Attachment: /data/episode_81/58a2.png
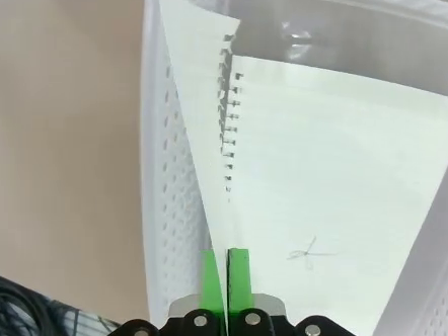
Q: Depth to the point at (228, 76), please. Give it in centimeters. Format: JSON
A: {"value_cm": 21.8}
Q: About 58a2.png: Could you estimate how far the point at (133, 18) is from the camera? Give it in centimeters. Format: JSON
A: {"value_cm": 21.9}
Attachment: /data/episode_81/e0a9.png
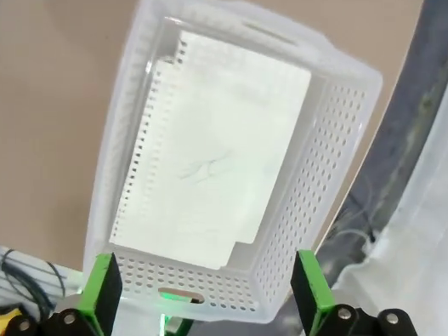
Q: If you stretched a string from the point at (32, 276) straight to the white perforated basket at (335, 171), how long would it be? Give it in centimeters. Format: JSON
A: {"value_cm": 56.3}
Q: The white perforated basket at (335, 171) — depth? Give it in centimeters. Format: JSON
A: {"value_cm": 27.6}
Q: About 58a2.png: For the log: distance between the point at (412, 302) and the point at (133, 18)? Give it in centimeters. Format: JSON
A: {"value_cm": 28.8}
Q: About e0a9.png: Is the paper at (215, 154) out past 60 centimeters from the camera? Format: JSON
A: {"value": false}
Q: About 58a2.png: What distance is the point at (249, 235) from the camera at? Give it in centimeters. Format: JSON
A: {"value_cm": 25.7}
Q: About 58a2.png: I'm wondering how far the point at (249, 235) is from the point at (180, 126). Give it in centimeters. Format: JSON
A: {"value_cm": 10.7}
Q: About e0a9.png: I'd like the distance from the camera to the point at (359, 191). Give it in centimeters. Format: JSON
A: {"value_cm": 140.4}
